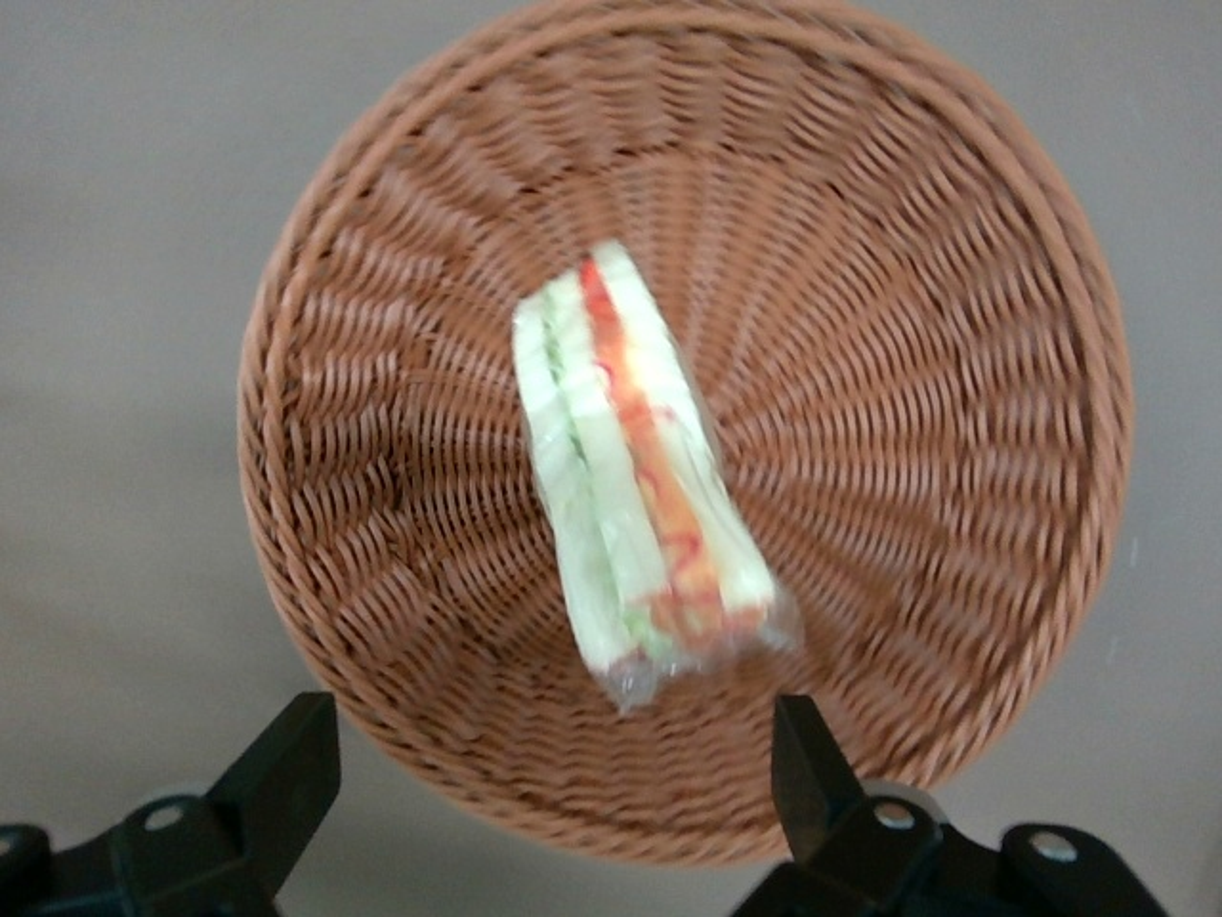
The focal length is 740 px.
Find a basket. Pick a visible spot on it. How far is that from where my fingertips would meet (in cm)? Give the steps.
Where the fingertips would meet: at (561, 705), depth ≈ 16.3 cm
Basket: at (917, 383), depth ≈ 27.6 cm
Forward = object depth − fingertip depth = 27.6 − 16.3 = 11.3 cm
Right of the fingertips ≈ 12.5 cm
Down from the fingertips ≈ -8.4 cm
Straight-line distance = √(forward² + right² + down²) = √(11.3² + 12.5² + (-8.4)²) = 18.8 cm
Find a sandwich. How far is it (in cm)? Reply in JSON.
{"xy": [638, 476], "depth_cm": 19.2}
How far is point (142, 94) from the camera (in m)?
0.275
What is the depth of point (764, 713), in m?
0.294
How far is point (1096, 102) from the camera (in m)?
0.272
